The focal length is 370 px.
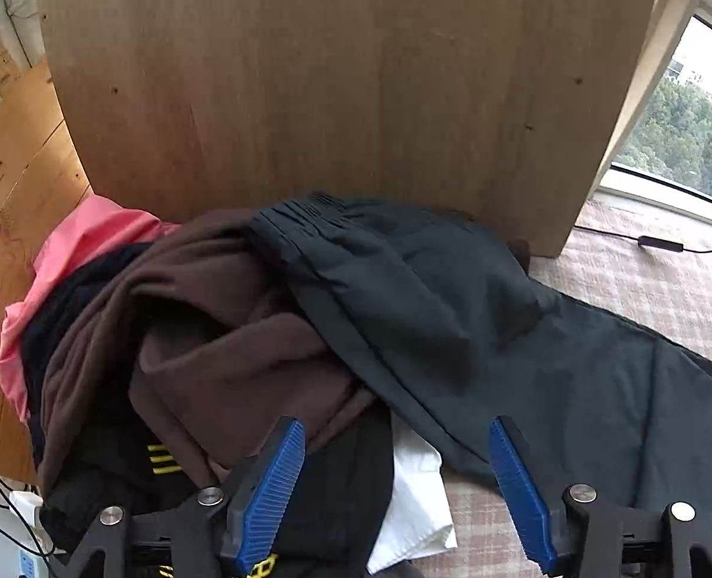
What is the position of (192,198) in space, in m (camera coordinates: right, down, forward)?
(-0.179, -0.102, 0.364)

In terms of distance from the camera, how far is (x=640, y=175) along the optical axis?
42.9 centimetres

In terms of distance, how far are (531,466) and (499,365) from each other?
9.82 inches

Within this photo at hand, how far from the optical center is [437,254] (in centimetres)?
24.2

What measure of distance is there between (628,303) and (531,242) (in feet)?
0.50

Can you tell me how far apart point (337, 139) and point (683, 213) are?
0.56 metres

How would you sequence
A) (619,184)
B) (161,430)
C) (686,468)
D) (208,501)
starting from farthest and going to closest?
(619,184), (686,468), (161,430), (208,501)

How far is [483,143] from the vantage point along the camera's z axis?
0.948 feet

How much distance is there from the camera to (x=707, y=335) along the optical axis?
318 millimetres

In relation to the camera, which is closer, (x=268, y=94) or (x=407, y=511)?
(x=407, y=511)

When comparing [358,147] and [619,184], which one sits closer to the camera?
[358,147]

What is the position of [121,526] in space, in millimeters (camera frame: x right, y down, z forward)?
(-54, 49, 56)

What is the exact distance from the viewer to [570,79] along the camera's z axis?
0.742 ft

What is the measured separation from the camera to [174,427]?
0.17 meters

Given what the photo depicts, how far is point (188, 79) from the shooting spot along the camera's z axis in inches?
10.35

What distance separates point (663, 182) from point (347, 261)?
0.57m

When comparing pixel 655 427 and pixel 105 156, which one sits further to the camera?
pixel 105 156

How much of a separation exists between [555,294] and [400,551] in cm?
28.9

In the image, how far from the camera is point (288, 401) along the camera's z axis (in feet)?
0.64

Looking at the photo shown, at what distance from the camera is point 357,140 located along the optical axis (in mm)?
304

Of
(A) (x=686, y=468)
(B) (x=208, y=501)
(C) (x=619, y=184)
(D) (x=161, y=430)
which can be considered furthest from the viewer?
(C) (x=619, y=184)

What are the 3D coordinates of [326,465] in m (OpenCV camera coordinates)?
(-0.020, 0.105, 0.202)

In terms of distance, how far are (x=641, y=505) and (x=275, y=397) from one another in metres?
0.36
